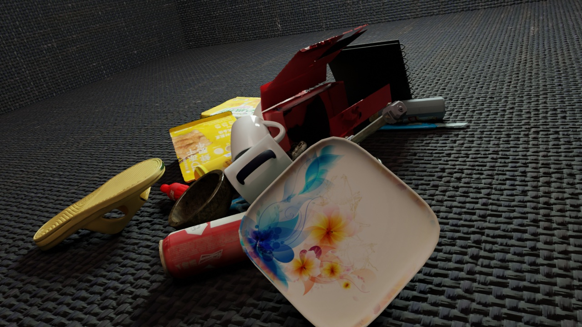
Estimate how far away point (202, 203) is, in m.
0.668
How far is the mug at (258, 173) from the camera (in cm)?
67.9
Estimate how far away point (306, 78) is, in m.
0.768
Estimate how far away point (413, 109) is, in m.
0.916
